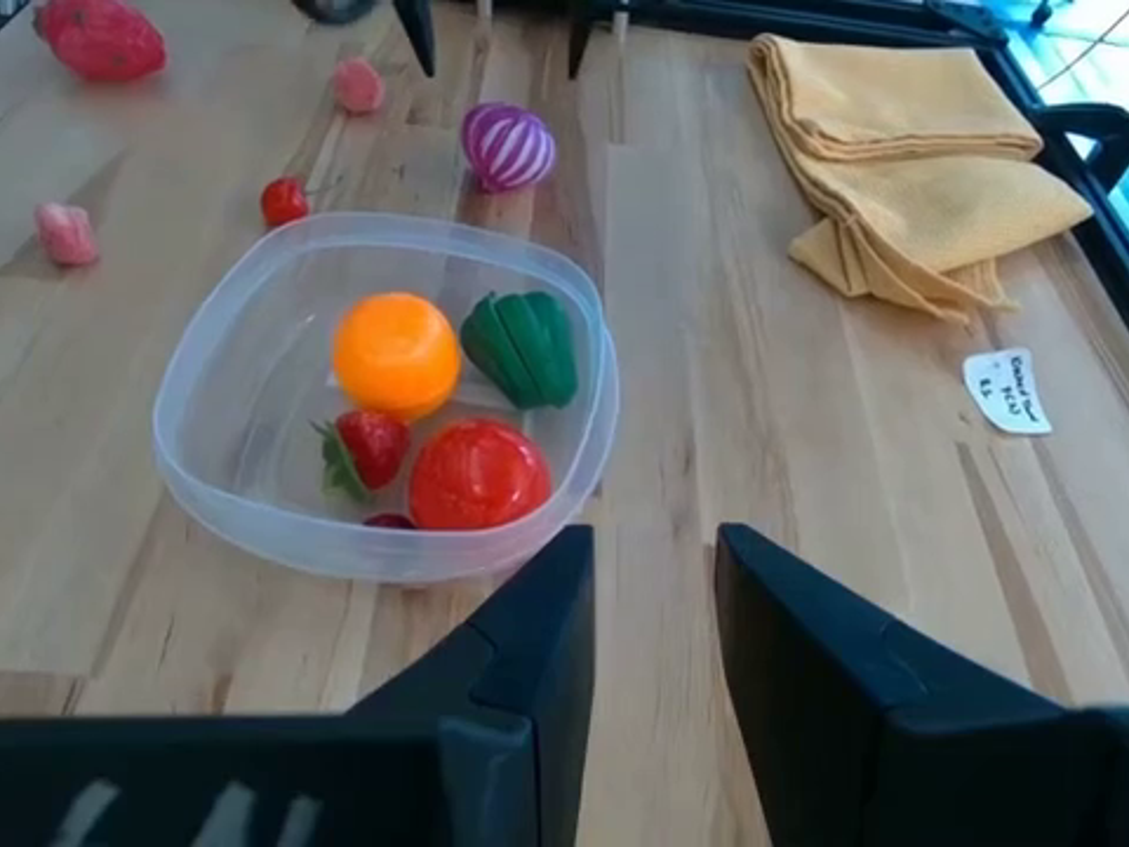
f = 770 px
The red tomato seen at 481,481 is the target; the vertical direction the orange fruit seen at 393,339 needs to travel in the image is down.
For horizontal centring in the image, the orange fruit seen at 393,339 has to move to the right.
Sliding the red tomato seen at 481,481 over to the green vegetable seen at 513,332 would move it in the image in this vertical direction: up.
